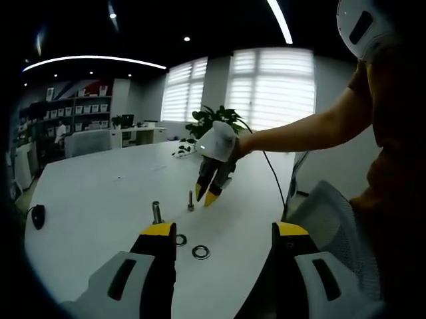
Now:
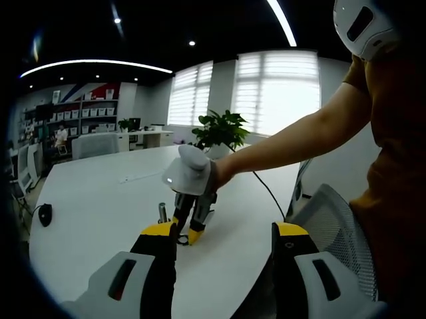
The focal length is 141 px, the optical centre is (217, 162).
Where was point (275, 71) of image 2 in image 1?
[270, 68]
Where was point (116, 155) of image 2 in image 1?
[110, 152]
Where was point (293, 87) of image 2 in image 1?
[288, 84]
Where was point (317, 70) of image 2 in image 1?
[312, 67]
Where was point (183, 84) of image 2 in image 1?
[177, 80]
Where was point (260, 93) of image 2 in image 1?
[255, 89]
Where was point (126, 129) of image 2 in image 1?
[119, 125]
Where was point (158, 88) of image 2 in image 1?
[152, 84]
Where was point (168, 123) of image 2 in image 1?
[162, 119]
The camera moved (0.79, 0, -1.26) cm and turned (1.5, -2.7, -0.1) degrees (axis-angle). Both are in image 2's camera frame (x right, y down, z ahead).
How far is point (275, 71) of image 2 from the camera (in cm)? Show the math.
Match in image 1: (270, 68)
Lens distortion: too large to triangulate
Estimated depth ≈ 189.2 cm
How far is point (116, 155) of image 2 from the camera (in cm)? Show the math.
Match in image 1: (110, 152)
Lens distortion: too large to triangulate
Estimated depth ≈ 84.1 cm
